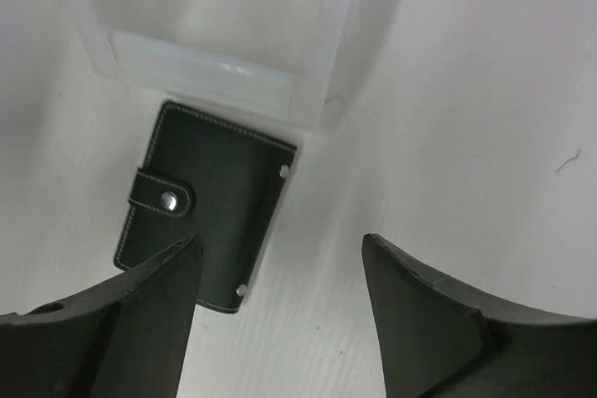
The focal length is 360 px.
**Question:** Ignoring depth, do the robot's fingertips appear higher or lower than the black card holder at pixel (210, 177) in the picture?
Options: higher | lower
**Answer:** lower

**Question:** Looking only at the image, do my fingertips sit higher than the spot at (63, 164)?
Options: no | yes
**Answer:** no

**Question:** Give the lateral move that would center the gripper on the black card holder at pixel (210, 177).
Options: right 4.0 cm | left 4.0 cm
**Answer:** left 4.0 cm

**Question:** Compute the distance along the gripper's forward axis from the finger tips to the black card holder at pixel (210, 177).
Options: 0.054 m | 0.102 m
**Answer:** 0.054 m

